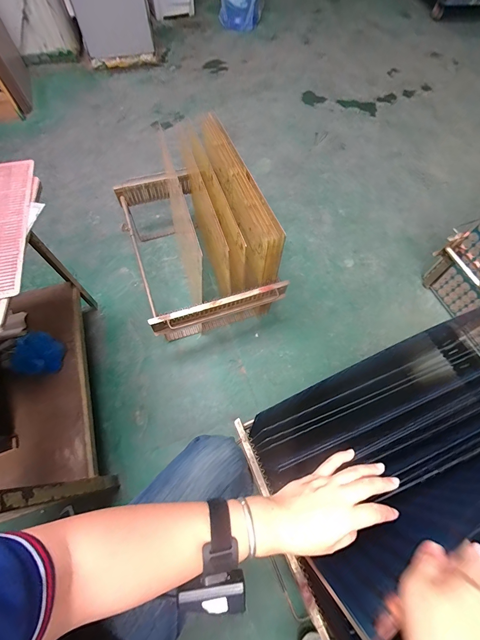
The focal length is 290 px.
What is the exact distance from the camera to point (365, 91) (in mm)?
1643

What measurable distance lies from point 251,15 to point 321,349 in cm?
233.5

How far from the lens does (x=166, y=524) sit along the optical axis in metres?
0.289

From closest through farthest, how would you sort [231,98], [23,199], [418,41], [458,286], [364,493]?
[364,493] → [23,199] → [458,286] → [231,98] → [418,41]

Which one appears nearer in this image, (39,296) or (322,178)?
(39,296)

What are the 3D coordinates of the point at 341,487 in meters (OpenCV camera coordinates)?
(0.119, 0.195, 0.340)

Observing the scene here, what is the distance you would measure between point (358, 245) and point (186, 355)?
0.817 metres

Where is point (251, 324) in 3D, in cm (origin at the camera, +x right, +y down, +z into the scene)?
(3.9, 1.6, 101.9)

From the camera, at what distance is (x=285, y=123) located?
1.491 m

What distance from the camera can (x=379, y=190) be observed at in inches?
52.61

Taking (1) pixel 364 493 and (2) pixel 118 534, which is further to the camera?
(1) pixel 364 493

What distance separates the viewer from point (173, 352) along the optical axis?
96.3cm

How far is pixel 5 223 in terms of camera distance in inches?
19.92

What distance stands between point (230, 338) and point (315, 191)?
2.648ft

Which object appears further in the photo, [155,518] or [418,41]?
[418,41]

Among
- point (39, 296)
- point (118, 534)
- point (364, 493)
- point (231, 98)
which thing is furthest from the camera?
point (231, 98)

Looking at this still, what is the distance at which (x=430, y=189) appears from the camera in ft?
4.312

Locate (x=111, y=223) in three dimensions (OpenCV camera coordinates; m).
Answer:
(-0.518, -0.390, 1.180)

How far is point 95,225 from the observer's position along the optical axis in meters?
1.173

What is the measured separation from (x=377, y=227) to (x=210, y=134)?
761mm

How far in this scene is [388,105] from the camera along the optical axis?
1613mm

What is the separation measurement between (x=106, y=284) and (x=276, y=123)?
1.175 m

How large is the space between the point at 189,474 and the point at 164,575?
0.491 ft
